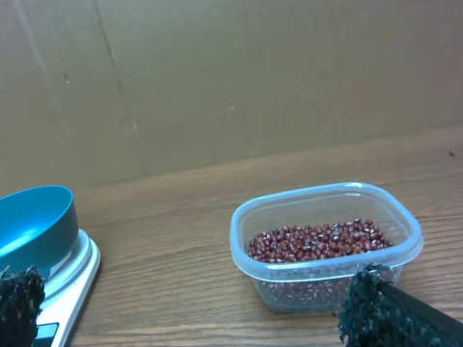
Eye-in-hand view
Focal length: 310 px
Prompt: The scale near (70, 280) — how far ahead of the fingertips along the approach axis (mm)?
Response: About 203 mm

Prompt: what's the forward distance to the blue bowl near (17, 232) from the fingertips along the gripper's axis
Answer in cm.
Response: About 28.5 cm

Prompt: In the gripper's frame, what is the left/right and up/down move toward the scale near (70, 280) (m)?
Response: 0.148 m to the left / 0.193 m down

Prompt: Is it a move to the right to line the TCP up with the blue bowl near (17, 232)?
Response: No

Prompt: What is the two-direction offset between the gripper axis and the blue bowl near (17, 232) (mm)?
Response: 252 mm to the left / 186 mm down

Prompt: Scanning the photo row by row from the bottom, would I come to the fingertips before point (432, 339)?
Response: No

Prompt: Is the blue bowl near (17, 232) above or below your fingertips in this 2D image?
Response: Above

